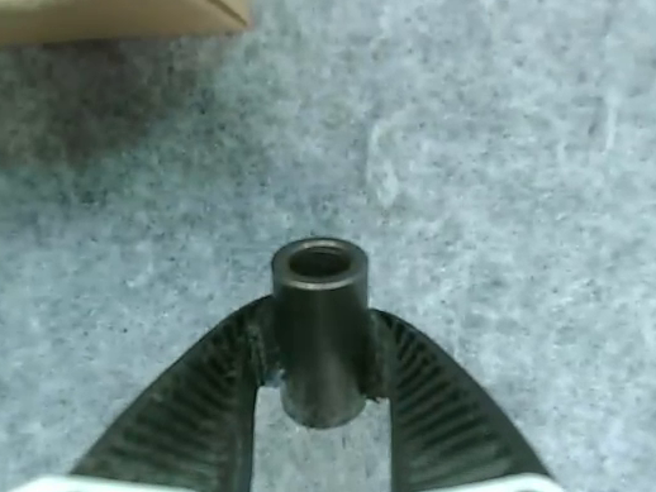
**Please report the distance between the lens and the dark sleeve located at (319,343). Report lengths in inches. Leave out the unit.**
4.3

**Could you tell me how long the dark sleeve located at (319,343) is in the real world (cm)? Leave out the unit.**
3.9

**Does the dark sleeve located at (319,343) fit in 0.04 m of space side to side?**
Yes

